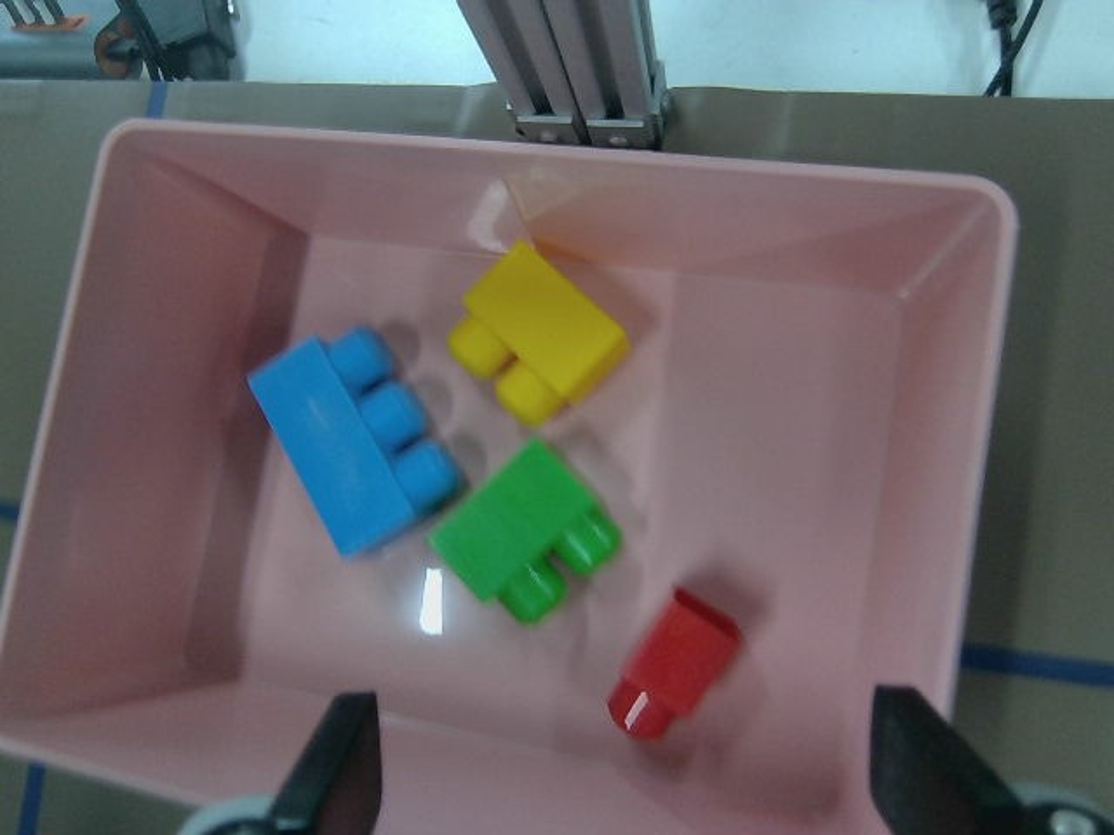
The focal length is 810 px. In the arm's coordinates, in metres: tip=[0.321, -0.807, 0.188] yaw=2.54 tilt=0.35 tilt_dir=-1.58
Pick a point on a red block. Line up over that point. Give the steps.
Red block: pixel (690, 647)
Spot straight below the gripper: (677, 632)
Error right in the picture ≈ 0.005 m
Error up in the picture ≈ -0.007 m
Picture right, in the arm's axes = (cos(yaw), sin(yaw)) = (cos(2.54), sin(2.54)) = (-0.824, 0.566)
Picture up, in the arm's axes = (-sin(yaw), cos(yaw)) = (-0.566, -0.824)
Move = error right × picture right + error up × picture up = 0.005 × (-0.824, 0.566) + (-0.007) × (-0.566, -0.824) = (0.000, 0.009) m
New position = tip + move = (0.321, -0.807) + (0.000, 0.009) = (0.321, -0.798) m
Distance to move = √(0.000² + 0.009²) = 0.009 m
Lined up already (within 0.02 m)? 0.009 < 0.02, so yes
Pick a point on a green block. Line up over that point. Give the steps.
Green block: pixel (535, 512)
Spot straight below the gripper: (677, 632)
Error right in the picture ≈ -0.054 m
Error up in the picture ≈ 0.048 m
Picture right, in the arm's axes = (cos(yaw), sin(yaw)) = (cos(2.54), sin(2.54)) = (-0.824, 0.566)
Picture up, in the arm's axes = (-sin(yaw), cos(yaw)) = (-0.566, -0.824)
Move = error right × picture right + error up × picture up = -0.054 × (-0.824, 0.566) + 0.048 × (-0.566, -0.824) = (0.017, -0.070) m
New position = tip + move = (0.321, -0.807) + (0.017, -0.070) = (0.338, -0.877) m
Distance to move = √(0.017² + (-0.070)²) = 0.072 m
Lined up already (within 0.02 m)? 0.072 ≥ 0.02, so no
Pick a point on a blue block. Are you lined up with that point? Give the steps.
Blue block: pixel (350, 427)
Spot straight below the gripper: (677, 632)
Error right in the picture ≈ -0.131 m
Error up in the picture ≈ 0.087 m
Picture right, in the arm's axes = (cos(yaw), sin(yaw)) = (cos(2.54), sin(2.54)) = (-0.824, 0.566)
Picture up, in the arm's axes = (-sin(yaw), cos(yaw)) = (-0.566, -0.824)
Move = error right × picture right + error up × picture up = -0.131 × (-0.824, 0.566) + 0.087 × (-0.566, -0.824) = (0.059, -0.146) m
New position = tip + move = (0.321, -0.807) + (0.059, -0.146) = (0.380, -0.953) m
Distance to move = √(0.059² + (-0.146)²) = 0.157 m
Lined up (within 0.02 m)? 0.157 ≥ 0.02, so no
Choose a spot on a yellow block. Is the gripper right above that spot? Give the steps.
Yellow block: pixel (531, 322)
Spot straight below the gripper: (677, 632)
Error right in the picture ≈ -0.052 m
Error up in the picture ≈ 0.125 m
Picture right, in the arm's axes = (cos(yaw), sin(yaw)) = (cos(2.54), sin(2.54)) = (-0.824, 0.566)
Picture up, in the arm's axes = (-sin(yaw), cos(yaw)) = (-0.566, -0.824)
Move = error right × picture right + error up × picture up = -0.052 × (-0.824, 0.566) + 0.125 × (-0.566, -0.824) = (-0.028, -0.132) m
New position = tip + move = (0.321, -0.807) + (-0.028, -0.132) = (0.293, -0.939) m
Distance to move = √((-0.028)² + (-0.132)²) = 0.135 m
Lined up (within 0.02 m)? 0.135 ≥ 0.02, so no
